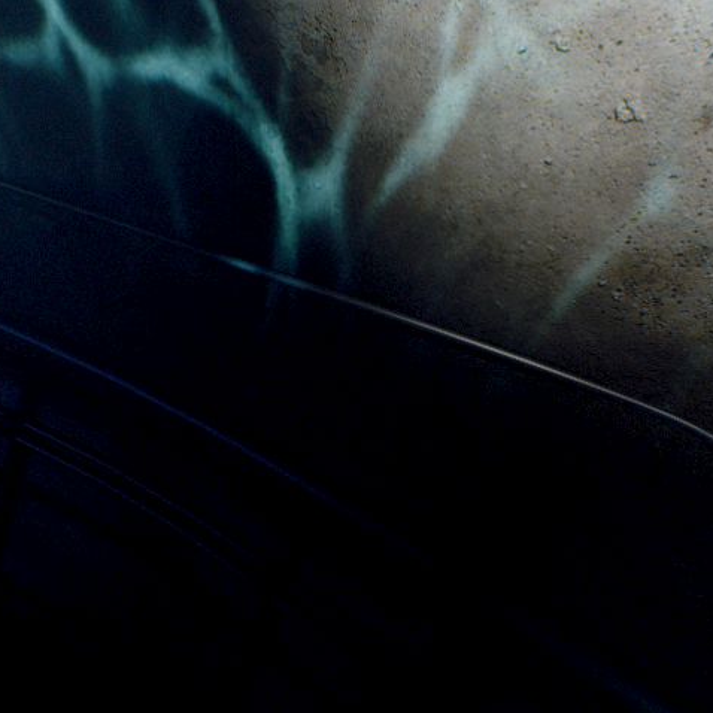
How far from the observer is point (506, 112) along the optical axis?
1.39 meters

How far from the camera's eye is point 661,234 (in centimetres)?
128

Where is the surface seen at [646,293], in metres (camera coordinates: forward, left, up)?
(1.35, -0.81, 0.17)

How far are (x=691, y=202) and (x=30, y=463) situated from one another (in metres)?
3.18

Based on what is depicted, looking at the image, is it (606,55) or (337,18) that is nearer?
(606,55)

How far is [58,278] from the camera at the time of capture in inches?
99.1

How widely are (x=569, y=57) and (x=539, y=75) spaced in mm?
77

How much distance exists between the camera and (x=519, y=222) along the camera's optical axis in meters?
1.49

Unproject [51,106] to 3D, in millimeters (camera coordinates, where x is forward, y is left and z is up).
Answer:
(2245, 1344, 1084)

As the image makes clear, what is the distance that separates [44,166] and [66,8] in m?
0.69

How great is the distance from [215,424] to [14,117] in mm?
1685

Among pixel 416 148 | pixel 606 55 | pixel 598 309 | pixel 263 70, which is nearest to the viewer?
pixel 606 55

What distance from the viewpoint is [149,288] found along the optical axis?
94.1 inches

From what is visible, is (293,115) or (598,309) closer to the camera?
(598,309)

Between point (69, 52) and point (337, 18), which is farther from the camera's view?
point (69, 52)

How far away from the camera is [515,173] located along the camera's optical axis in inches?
56.9

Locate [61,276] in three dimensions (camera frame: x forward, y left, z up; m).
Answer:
(2.51, 1.51, 0.39)

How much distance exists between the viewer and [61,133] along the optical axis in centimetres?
228

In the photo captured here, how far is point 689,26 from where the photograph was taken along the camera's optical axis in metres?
1.09

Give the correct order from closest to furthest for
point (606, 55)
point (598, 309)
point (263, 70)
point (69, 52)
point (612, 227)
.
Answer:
point (606, 55) → point (612, 227) → point (598, 309) → point (263, 70) → point (69, 52)

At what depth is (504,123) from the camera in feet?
4.60

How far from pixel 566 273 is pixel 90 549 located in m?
2.76

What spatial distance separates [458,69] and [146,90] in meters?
1.32
